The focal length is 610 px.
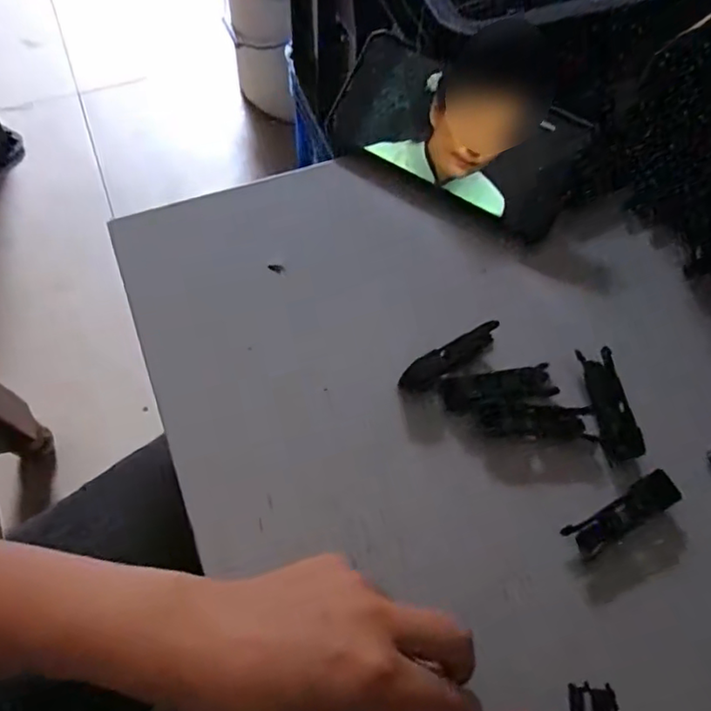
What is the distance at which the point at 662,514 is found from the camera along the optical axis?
1.047 feet

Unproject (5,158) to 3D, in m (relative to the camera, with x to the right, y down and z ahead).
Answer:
(-0.644, -0.363, 1.119)

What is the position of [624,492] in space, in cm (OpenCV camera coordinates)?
(14.4, 7.3, 32.4)

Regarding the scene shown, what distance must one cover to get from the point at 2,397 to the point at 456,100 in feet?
2.17

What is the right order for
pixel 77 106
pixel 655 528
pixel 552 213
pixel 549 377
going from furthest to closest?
pixel 77 106 → pixel 552 213 → pixel 549 377 → pixel 655 528

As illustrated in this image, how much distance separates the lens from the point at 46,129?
1.22 m

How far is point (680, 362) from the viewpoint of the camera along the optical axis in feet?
1.18

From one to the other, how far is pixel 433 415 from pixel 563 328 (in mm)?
97

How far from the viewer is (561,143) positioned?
1.284 ft

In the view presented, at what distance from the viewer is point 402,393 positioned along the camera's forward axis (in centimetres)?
35.0

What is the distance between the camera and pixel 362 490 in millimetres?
328

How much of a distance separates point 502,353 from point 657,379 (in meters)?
0.09

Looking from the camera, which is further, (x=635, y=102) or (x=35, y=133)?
(x=35, y=133)

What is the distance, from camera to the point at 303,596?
262 millimetres

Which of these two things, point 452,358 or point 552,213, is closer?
point 452,358

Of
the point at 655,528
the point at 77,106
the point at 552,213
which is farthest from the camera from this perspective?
the point at 77,106

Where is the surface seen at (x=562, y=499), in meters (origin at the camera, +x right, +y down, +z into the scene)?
(0.110, 0.077, 0.324)

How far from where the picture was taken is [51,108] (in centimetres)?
121.0

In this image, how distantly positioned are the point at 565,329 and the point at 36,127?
4.030ft

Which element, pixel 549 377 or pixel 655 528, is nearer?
pixel 655 528

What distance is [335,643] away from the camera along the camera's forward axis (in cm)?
24.0

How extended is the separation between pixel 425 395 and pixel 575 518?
0.10 meters

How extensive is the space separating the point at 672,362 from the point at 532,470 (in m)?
0.11
